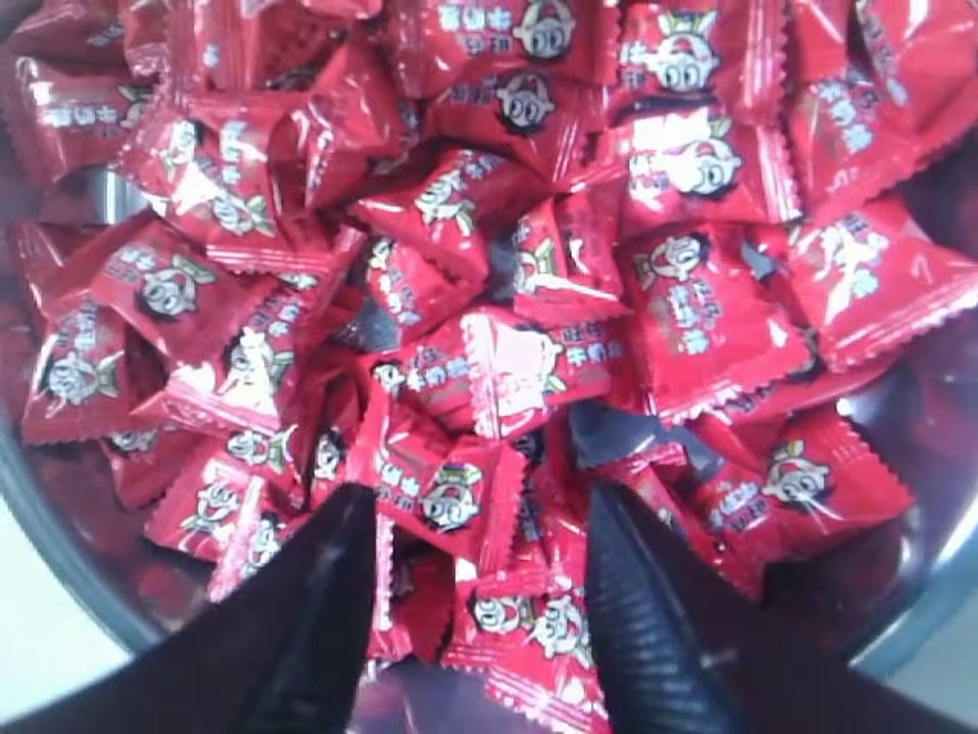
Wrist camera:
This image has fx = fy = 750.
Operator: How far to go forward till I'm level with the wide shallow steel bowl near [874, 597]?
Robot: The wide shallow steel bowl: 0.006 m.
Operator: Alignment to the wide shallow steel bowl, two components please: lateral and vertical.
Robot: That's 0.068 m right and 0.017 m down.
